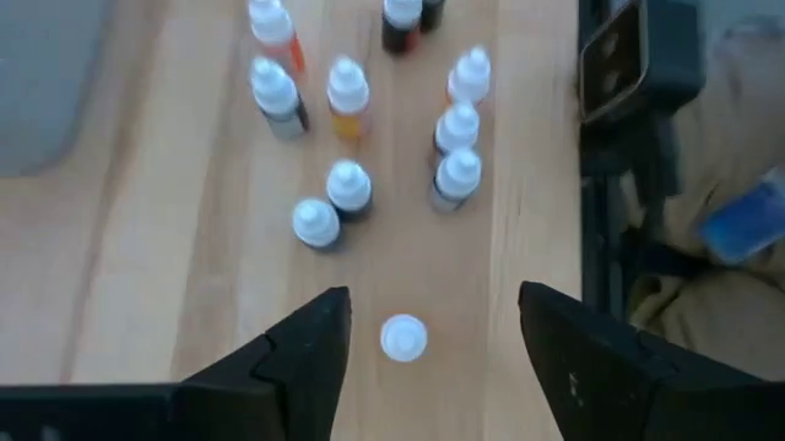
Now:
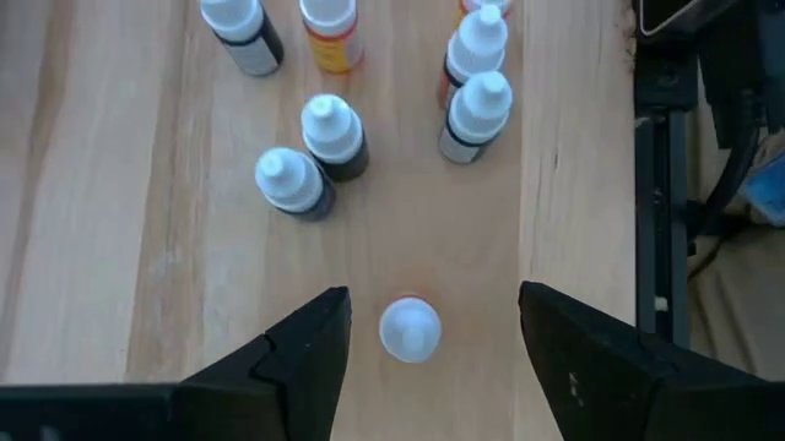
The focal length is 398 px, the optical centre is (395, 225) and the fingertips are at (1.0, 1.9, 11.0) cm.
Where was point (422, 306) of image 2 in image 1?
[412, 321]
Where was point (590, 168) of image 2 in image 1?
[546, 218]
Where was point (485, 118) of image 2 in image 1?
[462, 182]
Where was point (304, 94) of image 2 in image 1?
[324, 155]
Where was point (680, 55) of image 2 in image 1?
[612, 134]
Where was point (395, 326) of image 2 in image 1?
[391, 335]
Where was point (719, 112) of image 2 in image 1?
[638, 178]
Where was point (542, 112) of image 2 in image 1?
[509, 173]
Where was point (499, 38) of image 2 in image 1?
[473, 125]
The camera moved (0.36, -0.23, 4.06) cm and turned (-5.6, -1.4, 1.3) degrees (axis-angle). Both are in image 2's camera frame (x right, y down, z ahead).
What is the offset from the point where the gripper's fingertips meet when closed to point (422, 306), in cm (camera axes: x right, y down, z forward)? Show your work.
In image 1: (412, 321)
Lens distortion: small
Corrected for the turn = (412, 321) rotated by (5.6, 1.4, -1.3) degrees = (423, 280)
Shift in y = 280 - 306 = -26 px
Pixels from centre = 280 - 225 = 55 px
Depth = (focal length × move down - pixels from centre × move ahead) / shift = (398 × (-0.23) - 55 × 4.06) / (-26) = (-91.54 - 223.3) / (-26) = -314.84 / (-26) = 12.1 cm
Right of the camera = (x - centre x) × depth / focal length = (422 - 395) × 12.1 / 398 = 0.8 cm
Down from the camera = (y - centre y) × depth / focal length = (306 - 225) × 12.1 / 398 = 2.5 cm
Offset = (right, down, depth) - fingertips = (0.8, 2.5, 12.1) - (1.0, 1.9, 11.0) = (-0.2, 0.6, 1.1) cm
Would the fingertips close on that exact spot? maybe
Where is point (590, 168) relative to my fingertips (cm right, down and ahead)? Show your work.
In image 1: (546, 218)
Lens distortion: small
Corrected for the turn = (546, 218) rotated by (5.6, 1.4, -1.3) degrees = (558, 175)
Shift in x = 558 - 590 = -32 px
Pixels from centre = 558 - 395 = 163 px
Depth = (focal length × move right - pixels from centre × move ahead) / shift = (398 × 0.36 - 163 × 4.06) / (-32) = (143.28 - 661.78) / (-32) = -518.5 / (-32) = 16.2 cm
Right of the camera = (x - centre x) × depth / focal length = (590 - 395) × 16.2 / 398 = 7.9 cm
Down from the camera = (y - centre y) × depth / focal length = (168 - 225) × 16.2 / 398 = -2.3 cm
Offset = (right, down, depth) - fingertips = (7.9, -2.3, 16.2) - (1.0, 1.9, 11.0) = (6.9, -4.2, 5.2) cm
Would the fingertips close on that exact spot? no
